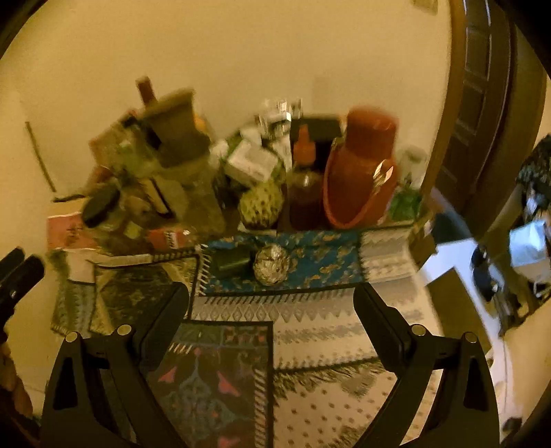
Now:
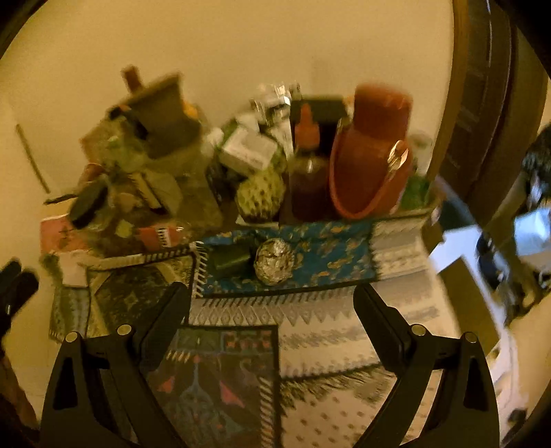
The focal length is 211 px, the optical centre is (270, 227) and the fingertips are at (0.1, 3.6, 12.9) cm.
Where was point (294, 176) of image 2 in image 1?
[292, 189]
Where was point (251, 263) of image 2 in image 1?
[250, 265]
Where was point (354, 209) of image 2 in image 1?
[344, 219]
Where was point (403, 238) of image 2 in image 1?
[390, 247]
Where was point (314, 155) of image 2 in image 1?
[310, 171]
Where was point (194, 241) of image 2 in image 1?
[199, 244]
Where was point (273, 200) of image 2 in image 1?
[272, 210]
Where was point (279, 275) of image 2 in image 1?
[276, 276]
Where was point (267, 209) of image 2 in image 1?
[267, 217]
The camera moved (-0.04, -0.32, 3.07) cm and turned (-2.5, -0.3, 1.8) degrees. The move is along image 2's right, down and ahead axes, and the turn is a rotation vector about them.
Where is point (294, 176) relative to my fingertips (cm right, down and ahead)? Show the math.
Match in image 1: (292, 189)
Lens distortion: small
Corrected for the turn = (292, 189) rotated by (2.5, 0.3, -1.8) degrees = (292, 179)
Parallax in y = 179 - 176 = 3 px, too small to triangulate
Depth by eye ≈ 27.2 cm
Right of the camera ≈ 3.3 cm
Down from the camera ≈ -6.8 cm
From the fingertips = (right, down, depth) - fingertips = (3.3, -6.8, 27.2) - (0.1, 3.6, 12.9) = (3.2, -10.4, 14.3) cm
Is that point where the fingertips would close? no
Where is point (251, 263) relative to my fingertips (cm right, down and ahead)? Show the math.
Match in image 1: (250, 265)
Lens distortion: small
Corrected for the turn = (250, 265) rotated by (2.5, 0.3, -1.8) degrees = (252, 256)
Parallax in y = 256 - 263 = -7 px, too small to triangulate
Depth by eye ≈ 27.0 cm
Right of the camera = (x - centre x) * depth / focal length = (251 - 270) * 27.0 / 211 = -2.4 cm
Down from the camera = (y - centre y) * depth / focal length = (263 - 227) * 27.0 / 211 = 4.6 cm
From the fingertips = (right, down, depth) - fingertips = (-2.4, 4.6, 27.0) - (0.1, 3.6, 12.9) = (-2.5, 1.0, 14.1) cm
Is that point where the fingertips would close? no
